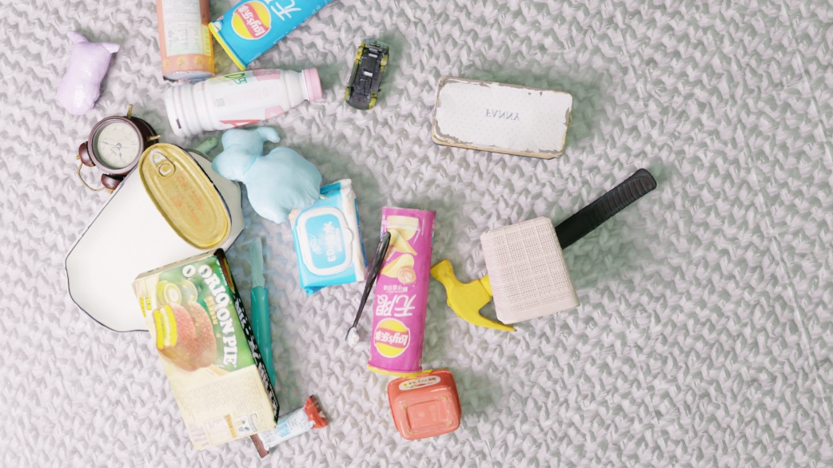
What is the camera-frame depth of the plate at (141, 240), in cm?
96.7
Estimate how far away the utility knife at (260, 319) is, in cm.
98.1
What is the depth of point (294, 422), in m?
0.966
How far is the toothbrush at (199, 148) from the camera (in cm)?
98.0
